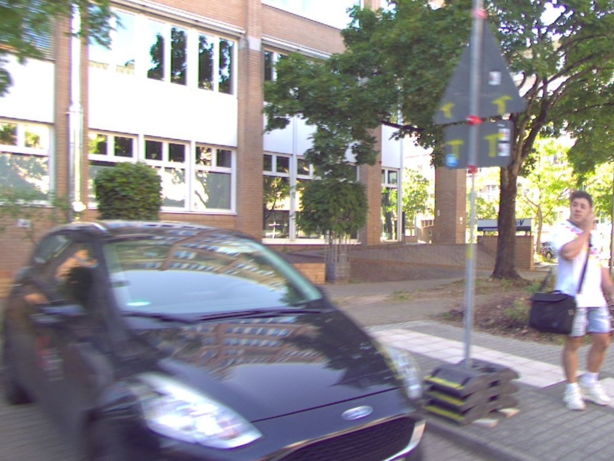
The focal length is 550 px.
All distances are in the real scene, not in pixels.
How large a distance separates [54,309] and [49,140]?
14.1m

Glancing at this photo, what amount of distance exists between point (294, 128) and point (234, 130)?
242 centimetres

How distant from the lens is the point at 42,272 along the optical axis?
13.7ft

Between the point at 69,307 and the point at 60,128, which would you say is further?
the point at 60,128

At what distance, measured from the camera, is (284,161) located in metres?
22.4

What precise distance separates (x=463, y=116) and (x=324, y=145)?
8954 millimetres

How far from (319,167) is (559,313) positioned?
955 cm

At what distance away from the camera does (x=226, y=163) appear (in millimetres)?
19308

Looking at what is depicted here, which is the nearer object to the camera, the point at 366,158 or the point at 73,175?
the point at 366,158

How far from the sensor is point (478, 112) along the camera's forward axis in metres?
4.09

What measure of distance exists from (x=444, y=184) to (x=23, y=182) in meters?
17.2

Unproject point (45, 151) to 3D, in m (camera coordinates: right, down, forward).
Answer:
(-6.97, -2.03, 15.54)

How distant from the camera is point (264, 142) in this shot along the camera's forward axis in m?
19.3

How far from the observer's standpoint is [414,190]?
61.5m

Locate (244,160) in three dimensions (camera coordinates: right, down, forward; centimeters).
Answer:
(-198, -220, 1837)

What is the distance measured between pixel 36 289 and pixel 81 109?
1263 cm

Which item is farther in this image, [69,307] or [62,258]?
[62,258]

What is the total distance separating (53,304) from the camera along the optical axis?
3574 millimetres

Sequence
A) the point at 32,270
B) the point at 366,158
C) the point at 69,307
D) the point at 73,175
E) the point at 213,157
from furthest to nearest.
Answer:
the point at 213,157 > the point at 73,175 > the point at 366,158 > the point at 32,270 > the point at 69,307

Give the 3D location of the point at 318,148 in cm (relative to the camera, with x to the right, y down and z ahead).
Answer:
(33, -194, 1380)

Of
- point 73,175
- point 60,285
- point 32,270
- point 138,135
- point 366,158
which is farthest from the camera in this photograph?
point 138,135

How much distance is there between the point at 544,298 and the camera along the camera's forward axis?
13.9ft

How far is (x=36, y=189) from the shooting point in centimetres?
1281
